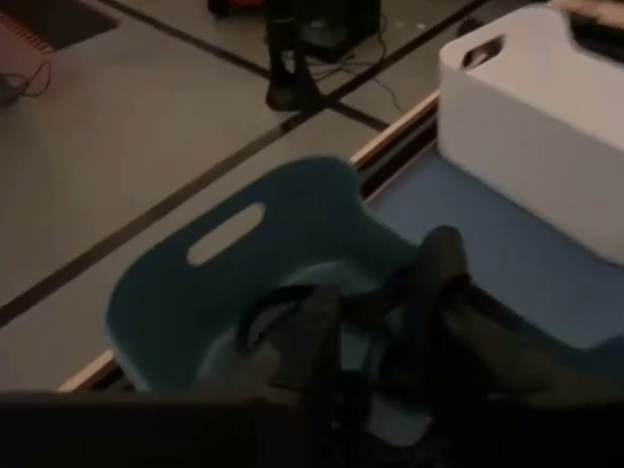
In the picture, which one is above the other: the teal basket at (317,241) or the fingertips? the teal basket at (317,241)
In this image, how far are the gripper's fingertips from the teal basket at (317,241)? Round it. 0.16 metres
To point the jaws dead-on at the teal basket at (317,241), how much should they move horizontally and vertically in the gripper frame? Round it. left 0.03 metres / down 0.04 metres
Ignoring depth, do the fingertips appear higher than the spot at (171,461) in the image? yes
